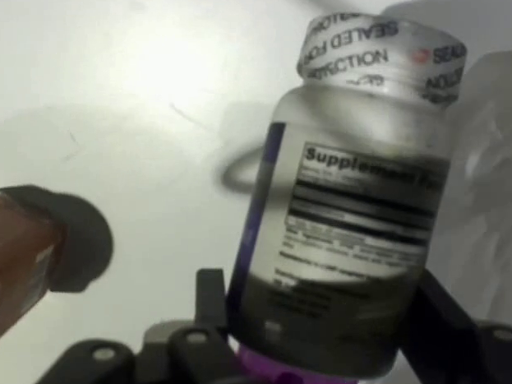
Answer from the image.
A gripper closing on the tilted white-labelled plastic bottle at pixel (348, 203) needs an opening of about 4.4 centimetres.
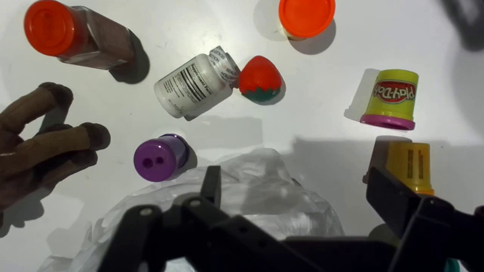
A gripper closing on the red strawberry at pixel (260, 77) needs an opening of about 4.5 centimetres.
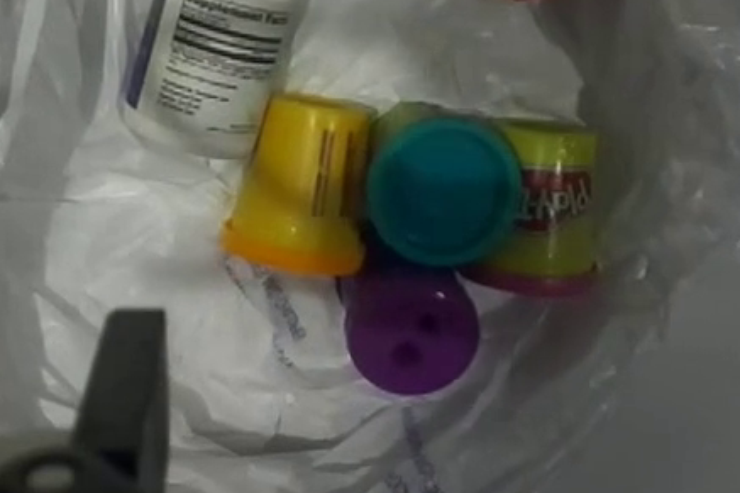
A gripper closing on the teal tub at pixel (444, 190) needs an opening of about 5.3 centimetres.
